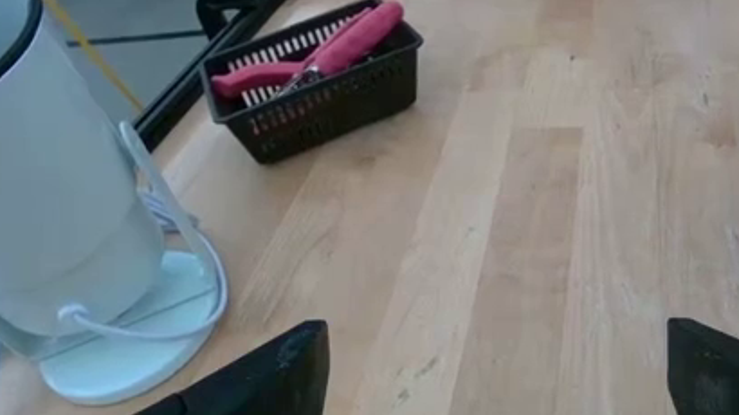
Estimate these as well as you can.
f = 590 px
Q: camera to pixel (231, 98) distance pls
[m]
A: 0.482 m.
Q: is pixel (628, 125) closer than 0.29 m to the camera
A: no
